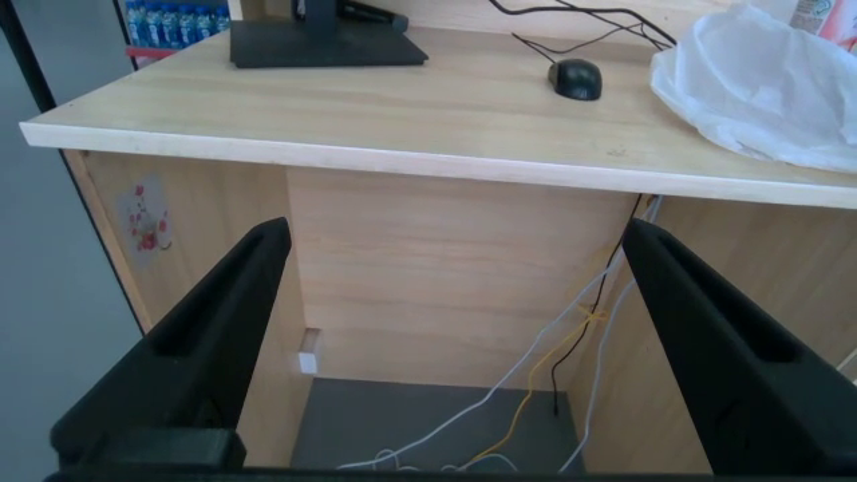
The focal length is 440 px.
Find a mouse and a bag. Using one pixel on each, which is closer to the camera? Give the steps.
Mouse: pixel (572, 74), depth ≈ 46.2 cm
Bag: pixel (754, 79), depth ≈ 35.2 cm
Depths: 35.2 < 46.2
Closer: bag
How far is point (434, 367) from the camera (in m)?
1.19
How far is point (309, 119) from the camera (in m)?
0.36
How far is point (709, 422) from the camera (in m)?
0.09
